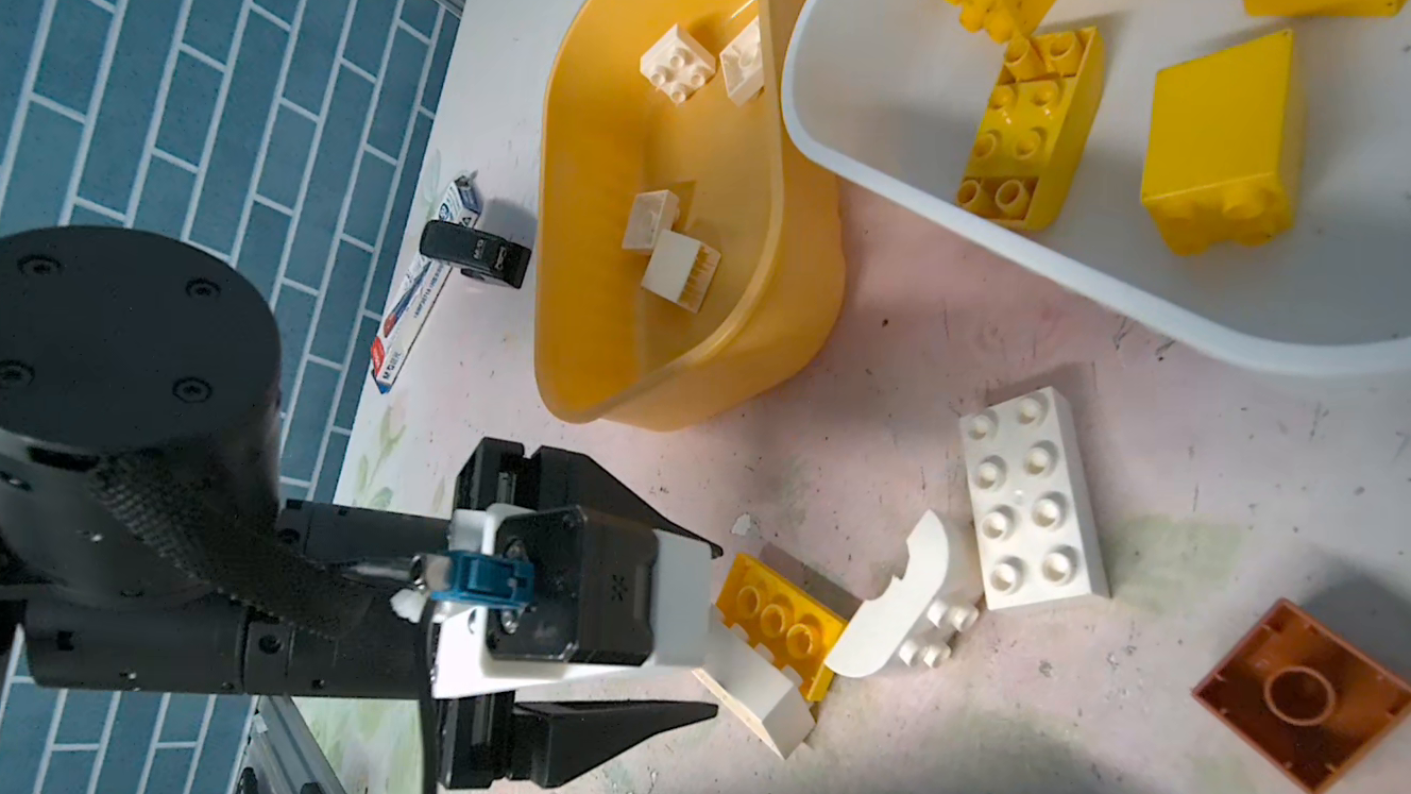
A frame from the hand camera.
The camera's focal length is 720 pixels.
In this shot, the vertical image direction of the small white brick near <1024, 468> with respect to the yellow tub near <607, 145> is down.
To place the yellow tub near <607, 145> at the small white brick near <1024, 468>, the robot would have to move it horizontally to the right in the image.
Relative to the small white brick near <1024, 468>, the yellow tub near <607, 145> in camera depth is farther.
